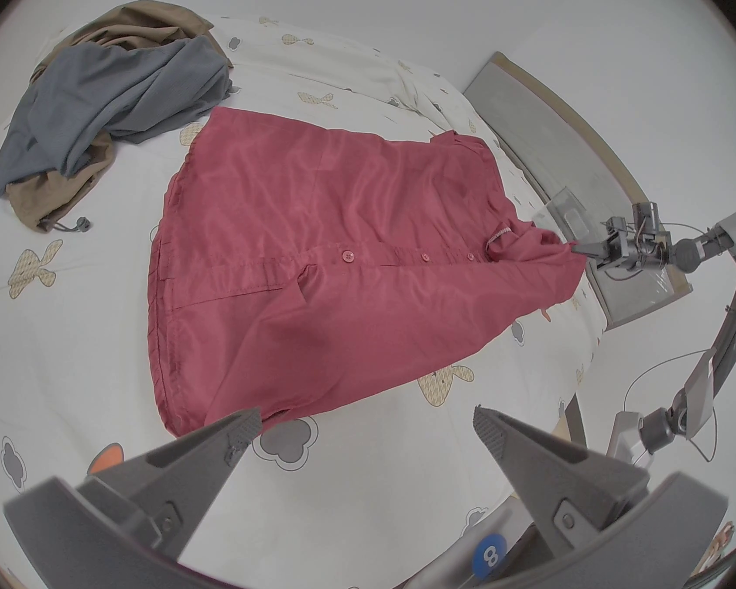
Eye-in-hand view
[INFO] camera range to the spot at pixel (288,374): 14.5 cm
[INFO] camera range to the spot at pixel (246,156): 21.2 cm
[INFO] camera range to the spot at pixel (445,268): 25.8 cm
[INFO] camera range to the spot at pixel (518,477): 5.3 cm
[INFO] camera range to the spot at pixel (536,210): 69.4 cm
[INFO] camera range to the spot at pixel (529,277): 28.3 cm
